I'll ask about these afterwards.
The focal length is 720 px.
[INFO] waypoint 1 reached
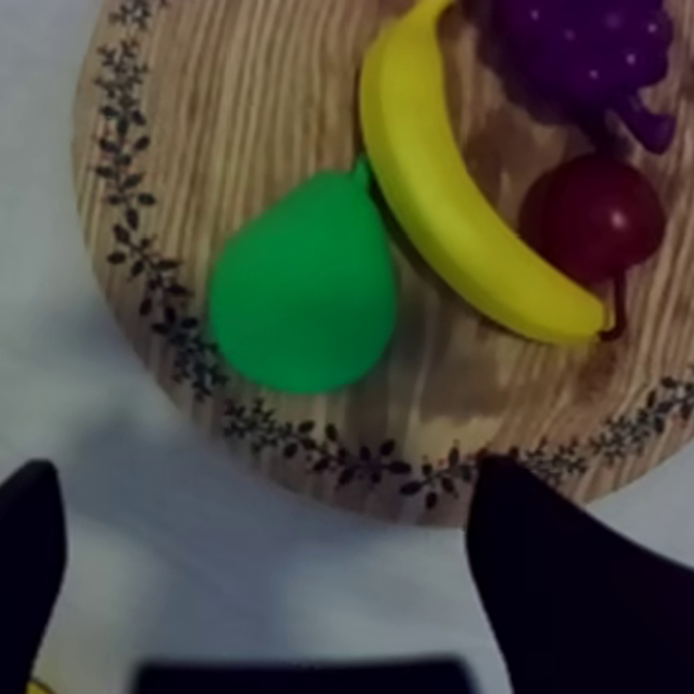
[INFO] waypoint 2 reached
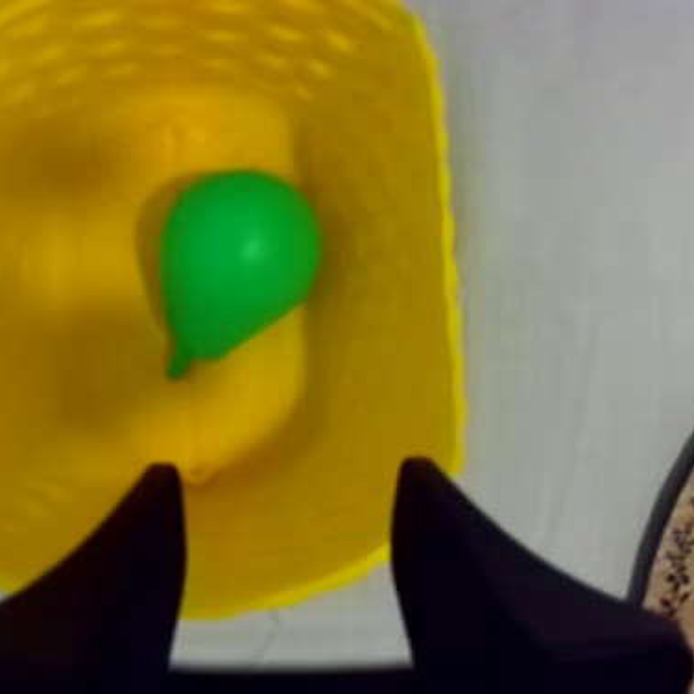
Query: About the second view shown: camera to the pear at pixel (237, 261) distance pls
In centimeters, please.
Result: 27.3 centimeters
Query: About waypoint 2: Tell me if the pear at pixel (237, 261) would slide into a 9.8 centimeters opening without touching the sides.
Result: yes
